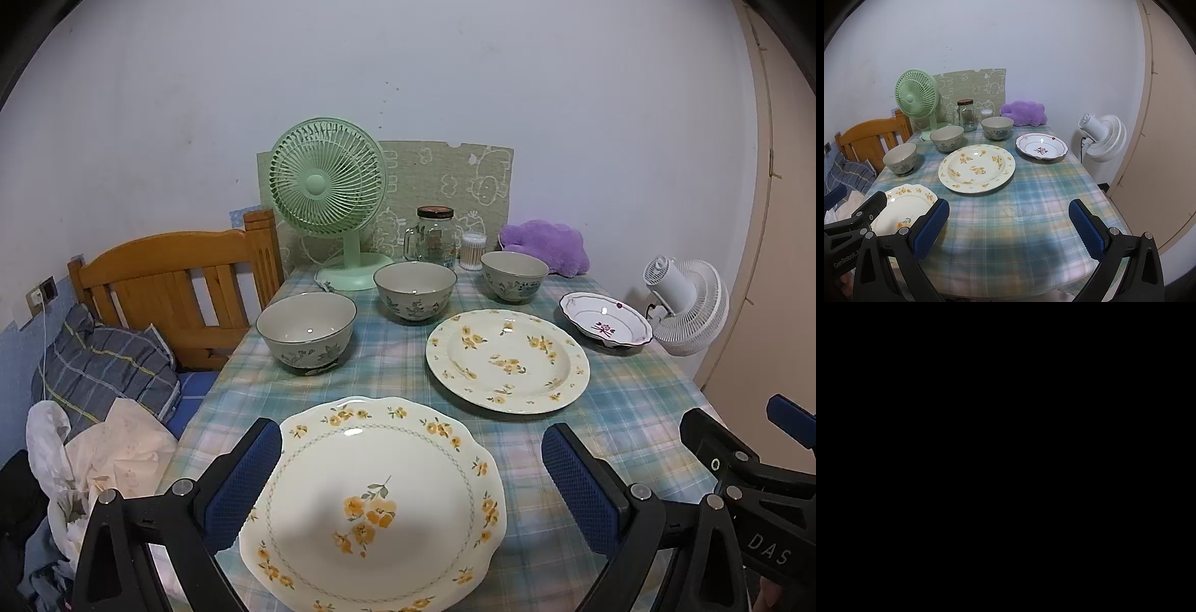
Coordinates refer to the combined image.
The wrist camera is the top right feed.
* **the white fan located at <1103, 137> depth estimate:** 0.622 metres
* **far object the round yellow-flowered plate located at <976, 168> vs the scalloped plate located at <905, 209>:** the round yellow-flowered plate
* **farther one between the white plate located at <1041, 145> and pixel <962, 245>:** the white plate located at <1041, 145>
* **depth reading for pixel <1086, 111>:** 0.756 metres
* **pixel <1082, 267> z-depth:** 0.170 metres
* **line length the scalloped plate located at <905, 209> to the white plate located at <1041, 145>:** 0.466 metres
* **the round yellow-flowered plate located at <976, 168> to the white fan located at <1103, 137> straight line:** 0.637 metres
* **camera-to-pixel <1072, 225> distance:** 0.248 metres
